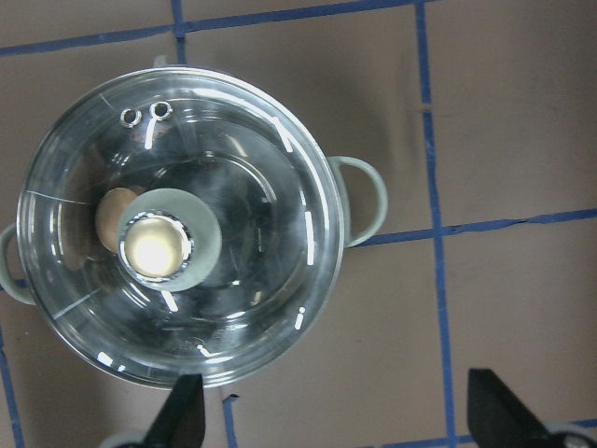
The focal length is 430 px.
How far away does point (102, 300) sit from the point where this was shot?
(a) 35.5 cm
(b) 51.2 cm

a

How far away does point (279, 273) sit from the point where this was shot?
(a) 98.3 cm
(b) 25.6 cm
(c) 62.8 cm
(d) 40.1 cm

d

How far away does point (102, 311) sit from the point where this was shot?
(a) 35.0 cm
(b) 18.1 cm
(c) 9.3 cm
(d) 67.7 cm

a

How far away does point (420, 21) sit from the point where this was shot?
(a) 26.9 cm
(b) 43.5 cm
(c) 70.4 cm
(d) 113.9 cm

b

